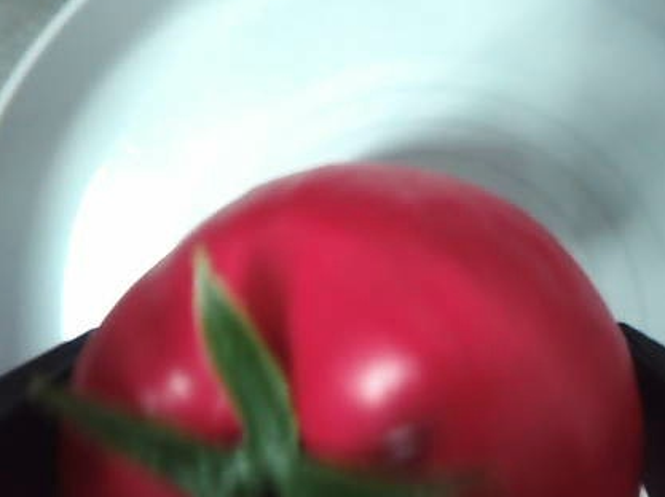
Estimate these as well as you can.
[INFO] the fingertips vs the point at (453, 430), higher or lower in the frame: higher
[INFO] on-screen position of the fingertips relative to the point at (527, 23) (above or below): below
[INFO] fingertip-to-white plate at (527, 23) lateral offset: right: 32 millimeters
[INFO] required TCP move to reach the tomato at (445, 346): right: 8 millimeters, up: 31 millimeters, back: 44 millimeters
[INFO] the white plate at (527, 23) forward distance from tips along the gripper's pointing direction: 39 millimeters
